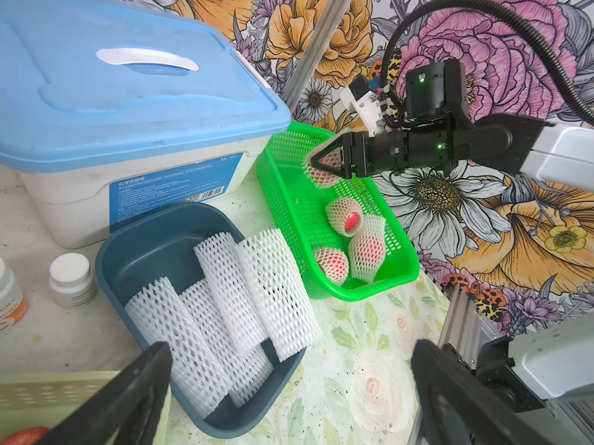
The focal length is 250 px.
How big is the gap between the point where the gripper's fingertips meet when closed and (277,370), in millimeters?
241

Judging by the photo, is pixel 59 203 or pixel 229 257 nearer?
pixel 59 203

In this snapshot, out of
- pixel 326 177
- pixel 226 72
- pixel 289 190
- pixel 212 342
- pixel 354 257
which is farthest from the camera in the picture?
pixel 289 190

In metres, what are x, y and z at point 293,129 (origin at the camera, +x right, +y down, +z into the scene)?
(-0.008, -0.195, 0.555)

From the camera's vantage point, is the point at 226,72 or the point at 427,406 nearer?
the point at 427,406

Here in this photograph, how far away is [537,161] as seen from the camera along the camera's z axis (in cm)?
28.4

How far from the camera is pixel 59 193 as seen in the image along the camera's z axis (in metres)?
0.224

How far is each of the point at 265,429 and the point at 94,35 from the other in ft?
1.519

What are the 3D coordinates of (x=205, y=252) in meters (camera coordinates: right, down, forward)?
(-0.121, 0.037, 0.331)

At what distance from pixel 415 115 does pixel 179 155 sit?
309 millimetres

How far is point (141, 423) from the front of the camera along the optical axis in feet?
0.269

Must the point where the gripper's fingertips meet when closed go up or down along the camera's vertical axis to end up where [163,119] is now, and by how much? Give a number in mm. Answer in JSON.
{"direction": "up", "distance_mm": 145}

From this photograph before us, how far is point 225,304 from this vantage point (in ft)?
0.990

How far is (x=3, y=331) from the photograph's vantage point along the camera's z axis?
0.241m

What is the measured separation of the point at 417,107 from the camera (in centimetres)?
33.6

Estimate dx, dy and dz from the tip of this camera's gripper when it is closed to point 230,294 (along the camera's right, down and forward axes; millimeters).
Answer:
(-81, 34, 212)

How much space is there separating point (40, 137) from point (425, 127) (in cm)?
41.3

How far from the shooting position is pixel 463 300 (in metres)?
0.672

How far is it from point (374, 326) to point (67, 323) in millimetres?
447

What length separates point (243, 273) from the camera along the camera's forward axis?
0.328 meters

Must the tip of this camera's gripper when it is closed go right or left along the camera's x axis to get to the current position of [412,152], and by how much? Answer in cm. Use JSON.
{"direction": "right", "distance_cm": 16.7}

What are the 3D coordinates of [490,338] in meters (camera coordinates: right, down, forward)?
(0.479, 0.269, 0.629)

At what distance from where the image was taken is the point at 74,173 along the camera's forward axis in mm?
214

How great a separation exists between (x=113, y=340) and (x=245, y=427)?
0.554ft

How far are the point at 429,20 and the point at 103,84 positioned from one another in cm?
65.5

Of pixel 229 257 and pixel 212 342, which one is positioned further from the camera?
pixel 229 257

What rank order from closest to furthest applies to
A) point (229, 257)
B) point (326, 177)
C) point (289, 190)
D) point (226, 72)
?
point (229, 257), point (226, 72), point (326, 177), point (289, 190)
